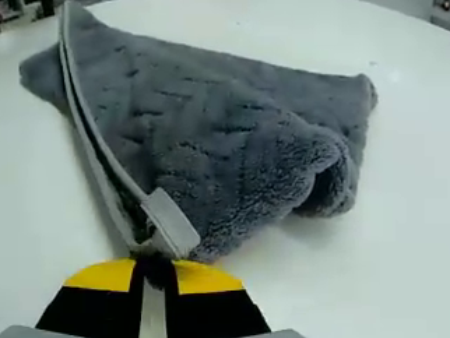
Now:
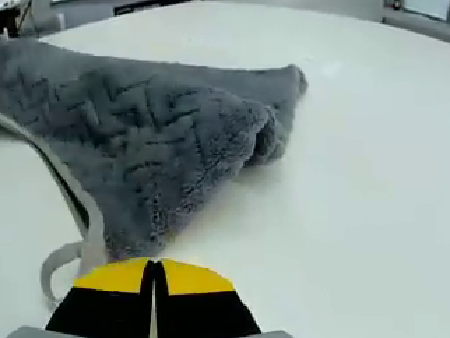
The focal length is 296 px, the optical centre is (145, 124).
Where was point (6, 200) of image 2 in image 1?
[8, 225]
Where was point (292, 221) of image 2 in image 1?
[354, 299]
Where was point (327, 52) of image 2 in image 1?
[390, 55]
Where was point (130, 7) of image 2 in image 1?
out of view
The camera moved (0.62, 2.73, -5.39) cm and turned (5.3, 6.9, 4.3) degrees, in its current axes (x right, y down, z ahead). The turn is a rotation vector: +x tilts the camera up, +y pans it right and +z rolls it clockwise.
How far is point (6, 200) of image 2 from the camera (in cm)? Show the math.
Match in image 1: (8, 225)
Lens distortion: too large to triangulate
Depth ≈ 19.9 cm
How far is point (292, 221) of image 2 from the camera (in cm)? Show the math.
Match in image 1: (354, 299)
Lens distortion: too large to triangulate
Depth ≈ 15.2 cm
